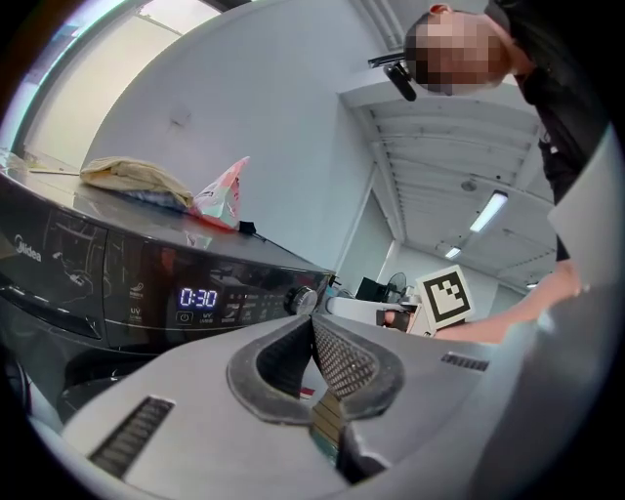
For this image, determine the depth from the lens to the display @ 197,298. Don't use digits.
Thirteen centimetres.
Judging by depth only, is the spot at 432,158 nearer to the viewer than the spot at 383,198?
Yes.
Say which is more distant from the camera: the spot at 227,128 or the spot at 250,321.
The spot at 227,128.
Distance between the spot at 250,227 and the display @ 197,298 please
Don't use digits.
Thirty-seven centimetres.
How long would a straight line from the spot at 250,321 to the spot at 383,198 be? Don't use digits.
Three hundred one centimetres.
